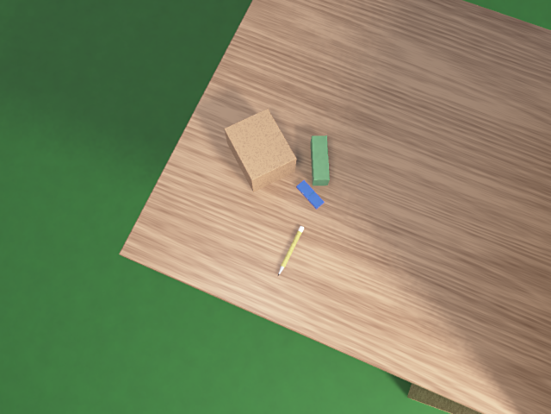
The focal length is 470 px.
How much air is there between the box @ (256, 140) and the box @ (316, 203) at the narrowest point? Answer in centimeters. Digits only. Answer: 3
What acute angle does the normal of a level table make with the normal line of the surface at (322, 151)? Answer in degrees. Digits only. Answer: 0
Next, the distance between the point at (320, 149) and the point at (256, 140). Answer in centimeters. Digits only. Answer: 13
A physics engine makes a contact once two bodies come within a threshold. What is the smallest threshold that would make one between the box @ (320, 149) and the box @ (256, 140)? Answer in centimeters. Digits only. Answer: 3
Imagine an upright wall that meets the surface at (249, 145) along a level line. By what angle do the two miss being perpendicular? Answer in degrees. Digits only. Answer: 0
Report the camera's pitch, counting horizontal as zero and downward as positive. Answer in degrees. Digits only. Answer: 73
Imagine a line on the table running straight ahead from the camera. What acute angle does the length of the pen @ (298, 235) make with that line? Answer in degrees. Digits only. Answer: 26
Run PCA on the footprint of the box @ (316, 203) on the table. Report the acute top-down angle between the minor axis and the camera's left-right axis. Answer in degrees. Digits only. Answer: 41
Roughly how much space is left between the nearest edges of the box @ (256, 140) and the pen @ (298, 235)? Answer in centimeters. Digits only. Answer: 11
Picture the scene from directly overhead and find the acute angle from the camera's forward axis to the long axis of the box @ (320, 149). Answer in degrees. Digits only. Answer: 2
